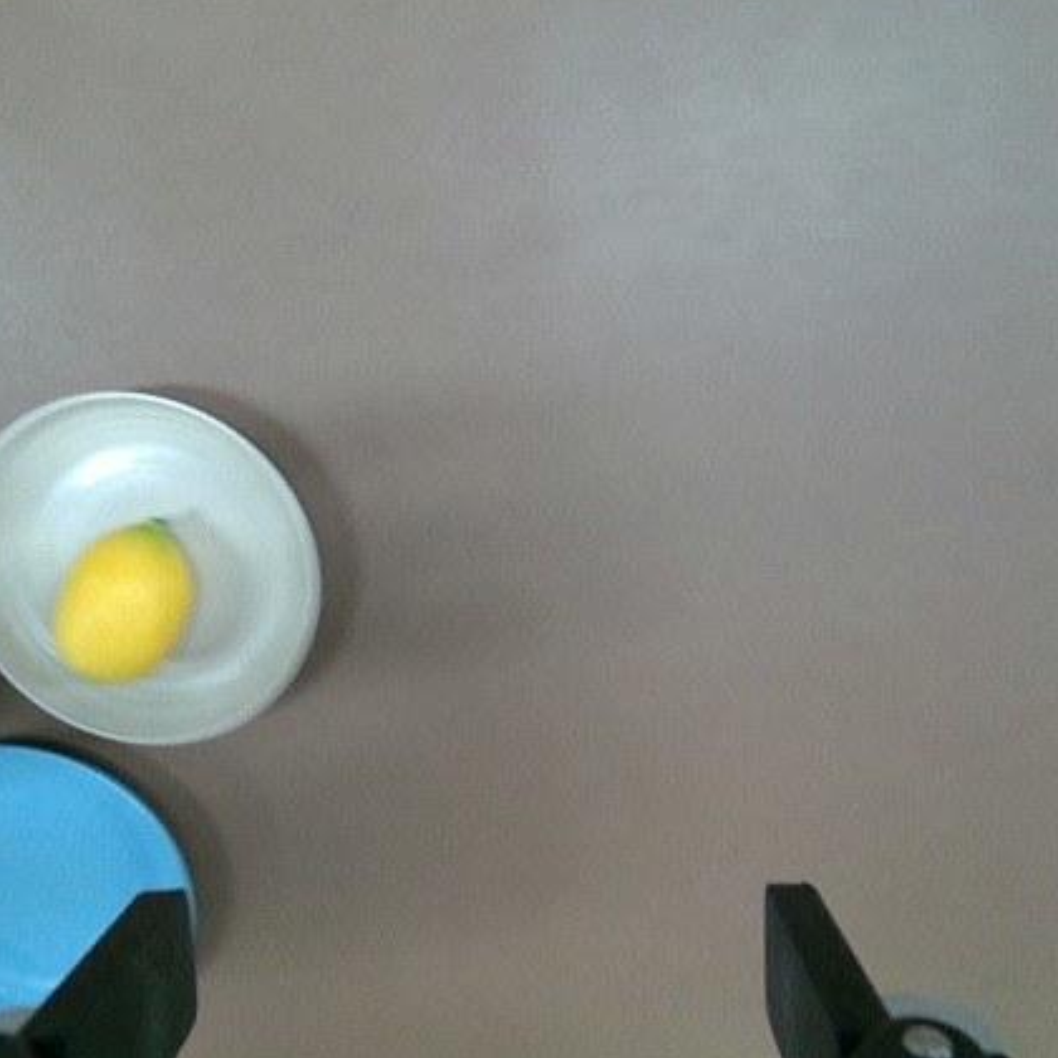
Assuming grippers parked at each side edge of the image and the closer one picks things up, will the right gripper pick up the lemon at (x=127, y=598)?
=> no
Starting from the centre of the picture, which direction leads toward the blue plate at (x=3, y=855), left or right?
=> left
